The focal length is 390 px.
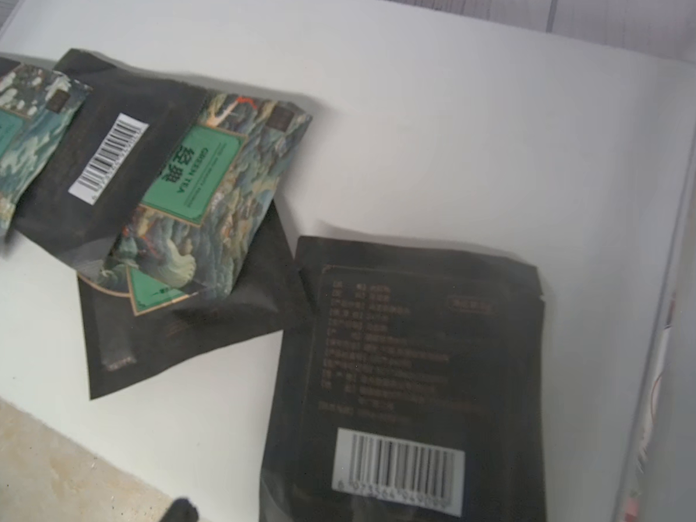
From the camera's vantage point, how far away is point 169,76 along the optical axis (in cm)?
16.3

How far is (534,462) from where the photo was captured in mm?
119

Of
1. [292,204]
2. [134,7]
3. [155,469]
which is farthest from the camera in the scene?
[134,7]

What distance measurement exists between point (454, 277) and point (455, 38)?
3.70 inches

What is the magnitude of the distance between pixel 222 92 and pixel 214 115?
0.40 inches

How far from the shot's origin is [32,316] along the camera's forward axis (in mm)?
129

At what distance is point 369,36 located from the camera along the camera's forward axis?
0.556 ft

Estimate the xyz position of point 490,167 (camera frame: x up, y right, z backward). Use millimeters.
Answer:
(30, 47, -151)

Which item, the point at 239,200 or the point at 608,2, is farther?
the point at 608,2

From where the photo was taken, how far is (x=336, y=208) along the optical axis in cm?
14.5

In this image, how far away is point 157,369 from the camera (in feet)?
0.396

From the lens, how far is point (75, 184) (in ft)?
0.447

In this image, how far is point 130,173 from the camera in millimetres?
133

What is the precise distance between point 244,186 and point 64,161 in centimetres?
7.8

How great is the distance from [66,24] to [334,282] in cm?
17.7

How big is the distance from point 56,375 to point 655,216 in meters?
0.208

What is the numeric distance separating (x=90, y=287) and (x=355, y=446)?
10.7 cm

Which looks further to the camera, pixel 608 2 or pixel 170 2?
pixel 608 2

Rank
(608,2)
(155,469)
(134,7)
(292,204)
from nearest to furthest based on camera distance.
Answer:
(155,469), (292,204), (134,7), (608,2)

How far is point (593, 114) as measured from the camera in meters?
0.158

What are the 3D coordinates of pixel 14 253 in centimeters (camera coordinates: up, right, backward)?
(0.3, -13.5, -13.7)

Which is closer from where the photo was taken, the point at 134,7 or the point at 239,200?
the point at 239,200

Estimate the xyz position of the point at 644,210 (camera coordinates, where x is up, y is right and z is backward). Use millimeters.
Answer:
(15, 92, -147)
